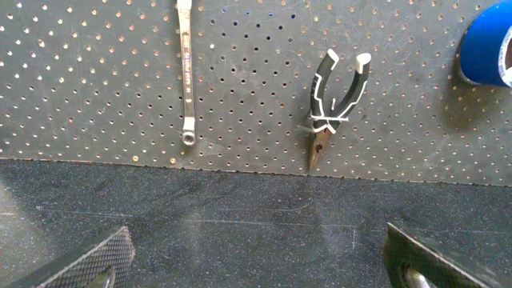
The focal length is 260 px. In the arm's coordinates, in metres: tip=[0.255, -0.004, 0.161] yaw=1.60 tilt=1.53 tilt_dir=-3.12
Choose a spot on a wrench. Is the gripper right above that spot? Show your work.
Wrench: at (187, 81)
Going straight down, the gripper lands: below the picture
Offset right in the picture ≈ -0.089 m
Offset up in the picture ≈ 0.238 m
Picture right, in the arm's axes = (cos(yaw), sin(yaw)) = (cos(1.60), sin(1.60)) = (-0.029, 1.000)
Picture up, in the arm's axes = (-sin(yaw), cos(yaw)) = (-1.000, -0.029)
Move = offset right × picture right + offset up × picture up = -0.089 × (-0.029, 1.000) + 0.238 × (-1.000, -0.029) = (-0.235, -0.096) m
Goal = tip + move = (0.255, -0.004) + (-0.235, -0.096) = (0.020, -0.100) m
Length of the move = √((-0.235)² + (-0.096)²) = 0.254 m
Lined up (within 0.02 m)? 0.254 ≥ 0.02, so no
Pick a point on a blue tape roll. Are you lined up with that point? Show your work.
Blue tape roll: at (486, 41)
Going straight down, the gripper lands: below the picture
Offset right in the picture ≈ 0.240 m
Offset up in the picture ≈ 0.252 m
Picture right, in the arm's axes = (cos(yaw), sin(yaw)) = (cos(1.60), sin(1.60)) = (-0.029, 1.000)
Picture up, in the arm's axes = (-sin(yaw), cos(yaw)) = (-1.000, -0.029)
Move = offset right × picture right + offset up × picture up = 0.240 × (-0.029, 1.000) + 0.252 × (-1.000, -0.029) = (-0.259, 0.233) m
Goal = tip + move = (0.255, -0.004) + (-0.259, 0.233) = (-0.004, 0.229) m
Length of the move = √((-0.259)² + 0.233²) = 0.348 m
Lined up (within 0.02 m)? 0.348 ≥ 0.02, so no
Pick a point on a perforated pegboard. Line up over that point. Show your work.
Perforated pegboard: at (91, 101)
Going straight down, the gripper lands: below the picture
Offset right in the picture ≈ -0.210 m
Offset up in the picture ≈ 0.231 m
Picture right, in the arm's axes = (cos(yaw), sin(yaw)) = (cos(1.60), sin(1.60)) = (-0.029, 1.000)
Picture up, in the arm's axes = (-sin(yaw), cos(yaw)) = (-1.000, -0.029)
Move = offset right × picture right + offset up × picture up = -0.210 × (-0.029, 1.000) + 0.231 × (-1.000, -0.029) = (-0.225, -0.217) m
Goal = tip + move = (0.255, -0.004) + (-0.225, -0.217) = (0.030, -0.221) m
Length of the move = √((-0.225)² + (-0.217)²) = 0.313 m
Lined up before moving (within 0.02 m)? 0.313 ≥ 0.02, so no
